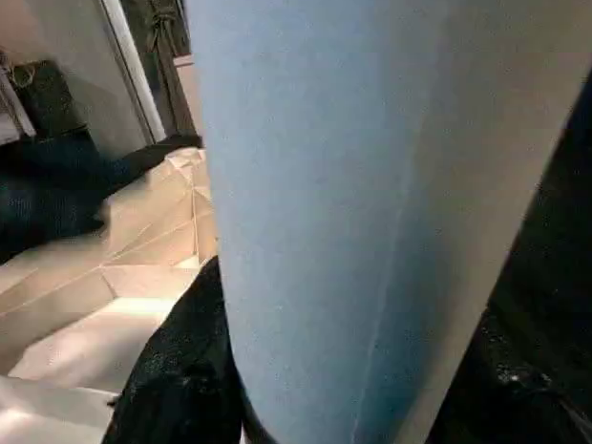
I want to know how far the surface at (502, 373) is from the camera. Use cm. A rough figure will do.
Approximately 7 cm
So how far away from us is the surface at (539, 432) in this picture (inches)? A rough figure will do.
Approximately 2 in
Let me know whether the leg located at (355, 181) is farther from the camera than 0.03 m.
Yep
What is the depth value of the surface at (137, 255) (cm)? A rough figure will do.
Approximately 39 cm
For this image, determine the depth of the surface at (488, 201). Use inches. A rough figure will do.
Approximately 2 in
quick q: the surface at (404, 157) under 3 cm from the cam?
Nope
